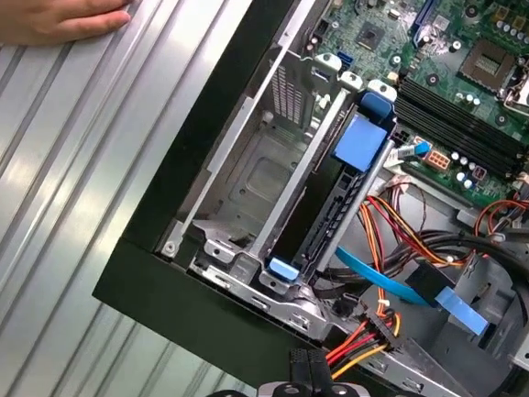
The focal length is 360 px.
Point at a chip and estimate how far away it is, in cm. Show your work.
Location: (489, 63)
Opposite edges: (468, 53), (506, 76)
Span in the image = √((506 − 468)² + (76 − 53)²) = 44 px
True span ≈ 4.1 cm
Distance from the camera = focal length × true span ÷ span in the image = 360 × 4.1 ÷ 44 = 33.5 cm
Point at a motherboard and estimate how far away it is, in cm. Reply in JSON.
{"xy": [452, 54], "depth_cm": 34.0}
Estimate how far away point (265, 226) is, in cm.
20.6
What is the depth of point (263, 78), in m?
0.19
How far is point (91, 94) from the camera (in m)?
0.36
